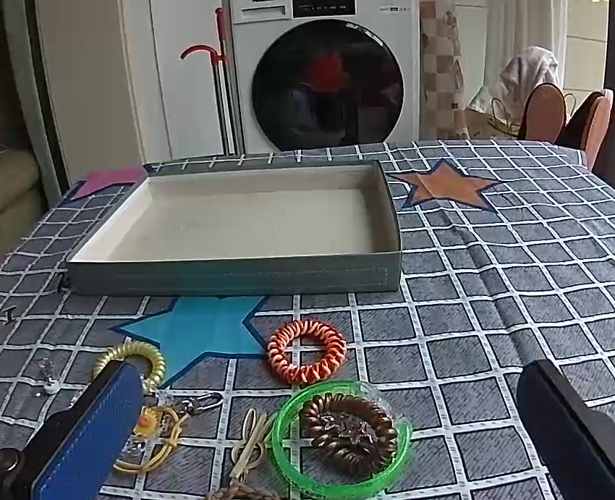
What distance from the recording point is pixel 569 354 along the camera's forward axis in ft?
0.865

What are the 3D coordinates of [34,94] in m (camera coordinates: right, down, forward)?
(-0.796, -0.441, 1.056)

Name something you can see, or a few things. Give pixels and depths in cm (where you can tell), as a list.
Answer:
- bench [557, 294]: 32.2 cm
- green bangle [281, 453]

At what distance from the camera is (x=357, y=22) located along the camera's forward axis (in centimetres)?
126.9

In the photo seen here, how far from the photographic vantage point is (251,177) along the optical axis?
0.526m

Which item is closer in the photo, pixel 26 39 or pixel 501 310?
pixel 501 310

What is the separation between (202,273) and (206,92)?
1.203 metres

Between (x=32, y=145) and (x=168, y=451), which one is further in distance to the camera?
(x=32, y=145)

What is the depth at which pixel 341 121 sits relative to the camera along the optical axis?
1426 millimetres

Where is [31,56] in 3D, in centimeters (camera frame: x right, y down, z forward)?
(-78.9, -53.9, 99.7)

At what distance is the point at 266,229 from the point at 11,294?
0.281 metres

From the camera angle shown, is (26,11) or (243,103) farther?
(243,103)

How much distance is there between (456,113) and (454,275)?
4.276 ft

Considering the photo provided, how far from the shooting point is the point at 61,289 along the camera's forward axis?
0.380m

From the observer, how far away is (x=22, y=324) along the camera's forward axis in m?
0.341

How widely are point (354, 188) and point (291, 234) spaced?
0.412 ft

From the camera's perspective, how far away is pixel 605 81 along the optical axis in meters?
0.976

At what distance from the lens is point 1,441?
227 mm
